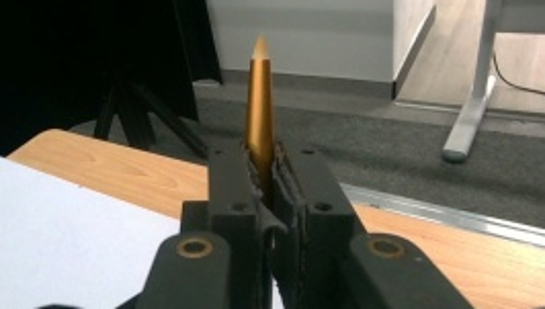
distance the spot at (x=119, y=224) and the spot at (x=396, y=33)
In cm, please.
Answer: Roughly 141.9 cm
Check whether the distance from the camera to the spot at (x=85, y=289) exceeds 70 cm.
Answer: No
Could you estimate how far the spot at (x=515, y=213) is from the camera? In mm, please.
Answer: Roughly 1234 mm
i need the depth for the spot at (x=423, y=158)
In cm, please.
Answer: Roughly 145.1 cm
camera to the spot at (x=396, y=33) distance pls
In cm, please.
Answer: Roughly 162.6 cm
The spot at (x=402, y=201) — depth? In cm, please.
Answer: Roughly 130.4 cm
